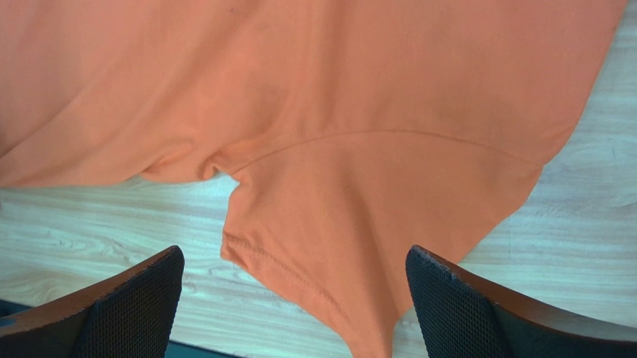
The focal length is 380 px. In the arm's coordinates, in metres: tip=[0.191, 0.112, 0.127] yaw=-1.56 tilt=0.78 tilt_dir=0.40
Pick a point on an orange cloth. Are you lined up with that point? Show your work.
Orange cloth: at (384, 108)
Where the gripper would land if it went straight down: (359, 200)
Error right in the image ~ 0.016 m
Error up in the image ~ 0.061 m
Image right, in the arm's axes = (cos(yaw), sin(yaw)) = (cos(-1.56), sin(-1.56)) = (0.011, -1.000)
Image up, in the arm's axes = (-sin(yaw), cos(yaw)) = (1.000, 0.011)
Move = error right * image right + error up * image up = 0.016 * (0.011, -1.000) + 0.061 * (1.000, 0.011) = (0.061, -0.015) m
Target = tip + move = (0.191, 0.112) + (0.061, -0.015) = (0.252, 0.097) m
Length of the move = sqrt(0.061**2 + (-0.015)**2) = 0.063 m
Lined up (within 0.02 m)? 0.063 >= 0.02, so no
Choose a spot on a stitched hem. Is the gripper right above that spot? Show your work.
Stitched hem: at (257, 262)
Where the gripper would land if it went straight down: (359, 200)
Error right in the image ~ -0.081 m
Error up in the image ~ -0.054 m
Image right, in the arm's axes = (cos(yaw), sin(yaw)) = (cos(-1.56), sin(-1.56)) = (0.011, -1.000)
Image up, in the arm's axes = (-sin(yaw), cos(yaw)) = (1.000, 0.011)
Move = error right * image right + error up * image up = -0.081 * (0.011, -1.000) + (-0.054) * (1.000, 0.011) = (-0.055, 0.080) m
Target = tip + move = (0.191, 0.112) + (-0.055, 0.080) = (0.136, 0.192) m
Length of the move = sqrt((-0.055)**2 + 0.080**2) = 0.097 m
Lined up (within 0.02 m)? 0.097 >= 0.02, so no
